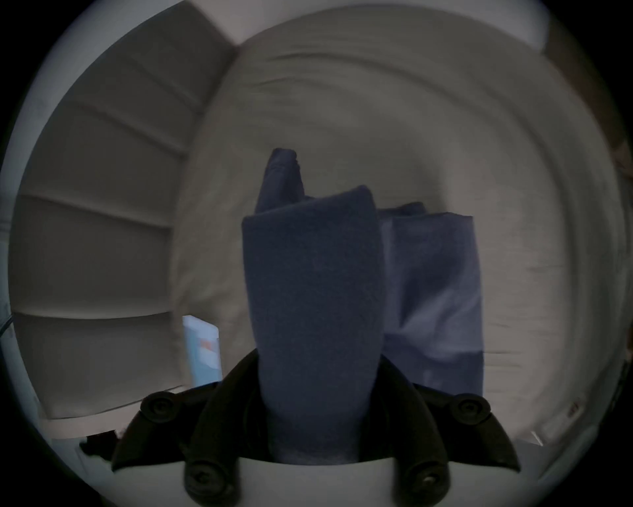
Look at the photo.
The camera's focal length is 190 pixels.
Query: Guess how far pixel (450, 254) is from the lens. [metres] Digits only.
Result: 0.140
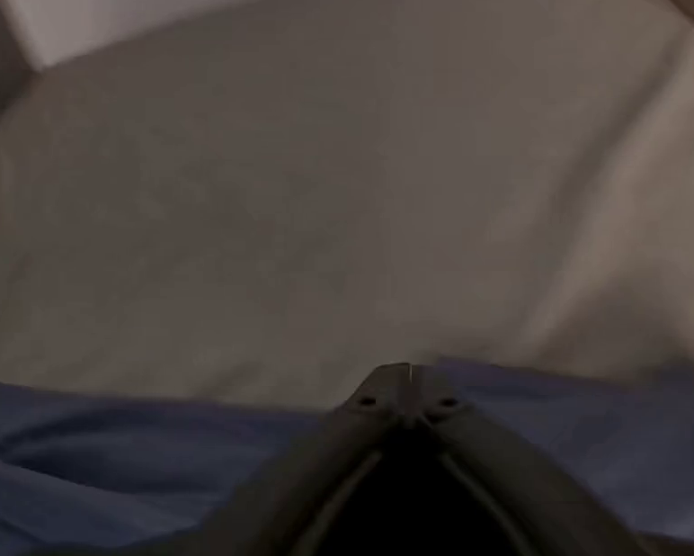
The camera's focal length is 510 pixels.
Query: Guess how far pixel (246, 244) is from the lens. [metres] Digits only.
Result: 0.461
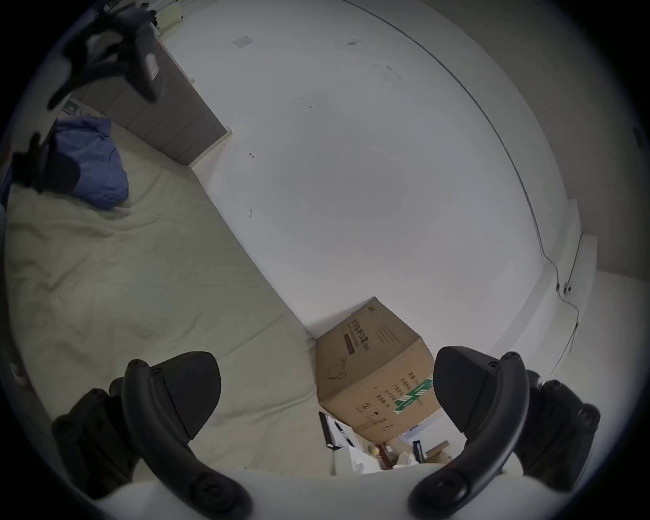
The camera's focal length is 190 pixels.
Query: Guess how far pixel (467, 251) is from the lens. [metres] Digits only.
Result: 1.267
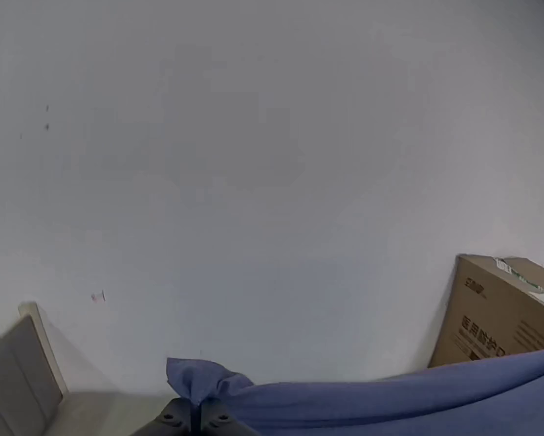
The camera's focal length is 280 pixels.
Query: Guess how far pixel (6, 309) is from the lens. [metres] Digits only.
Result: 0.626
